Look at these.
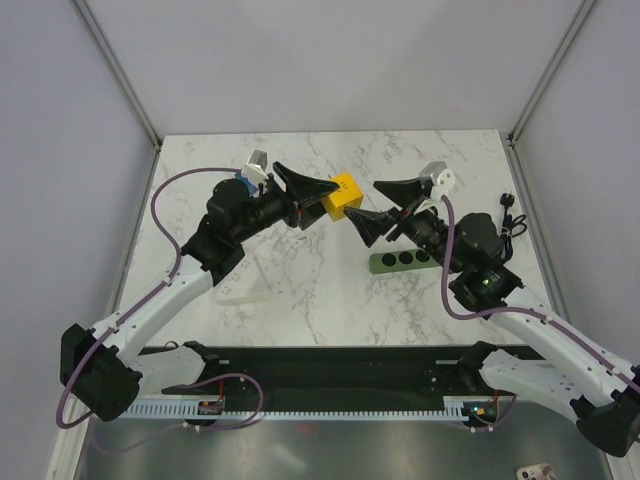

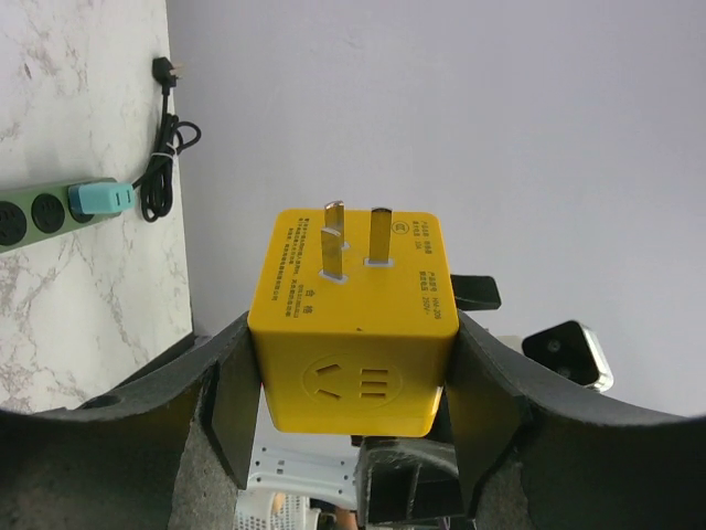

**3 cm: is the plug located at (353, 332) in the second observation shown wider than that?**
Yes

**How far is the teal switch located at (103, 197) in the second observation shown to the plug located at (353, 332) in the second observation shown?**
39.8 cm

